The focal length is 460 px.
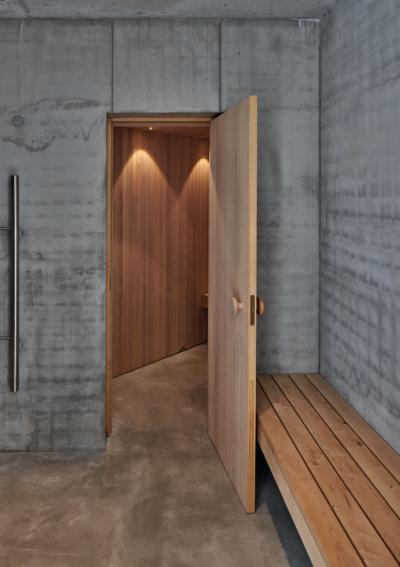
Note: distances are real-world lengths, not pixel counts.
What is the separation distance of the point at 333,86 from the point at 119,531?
8.89 feet

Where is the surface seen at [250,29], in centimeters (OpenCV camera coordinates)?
(32, -161, 291)

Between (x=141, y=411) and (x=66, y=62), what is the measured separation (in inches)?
100

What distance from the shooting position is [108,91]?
2908 millimetres

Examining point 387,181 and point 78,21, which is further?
point 78,21

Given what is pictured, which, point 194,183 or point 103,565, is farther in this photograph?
point 194,183

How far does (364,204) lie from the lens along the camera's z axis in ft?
7.72

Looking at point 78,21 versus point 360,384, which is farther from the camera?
point 78,21

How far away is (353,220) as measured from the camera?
8.20ft

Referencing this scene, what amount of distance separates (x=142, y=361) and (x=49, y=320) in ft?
6.19

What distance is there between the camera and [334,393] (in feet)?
9.05

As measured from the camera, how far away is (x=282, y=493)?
200 cm

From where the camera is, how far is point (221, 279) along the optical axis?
2807 mm

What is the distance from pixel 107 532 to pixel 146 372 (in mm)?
2365

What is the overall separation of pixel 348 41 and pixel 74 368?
2546 millimetres

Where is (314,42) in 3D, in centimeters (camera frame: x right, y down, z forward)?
(73, -154, 294)

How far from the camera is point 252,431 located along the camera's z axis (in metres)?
2.31

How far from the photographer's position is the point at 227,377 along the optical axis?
2705mm

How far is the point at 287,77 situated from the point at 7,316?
238cm

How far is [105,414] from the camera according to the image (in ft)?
10.0

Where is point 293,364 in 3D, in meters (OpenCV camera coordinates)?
(0.63, 0.55, 3.10)

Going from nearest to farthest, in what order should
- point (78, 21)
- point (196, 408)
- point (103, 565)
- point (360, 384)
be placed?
1. point (103, 565)
2. point (360, 384)
3. point (78, 21)
4. point (196, 408)

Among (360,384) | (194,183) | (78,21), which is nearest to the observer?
(360,384)
